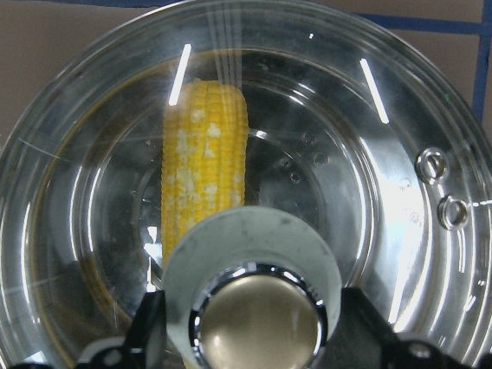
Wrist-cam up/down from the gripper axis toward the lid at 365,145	Up.
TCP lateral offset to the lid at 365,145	7.2cm to the right.
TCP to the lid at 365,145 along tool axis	8.3cm.
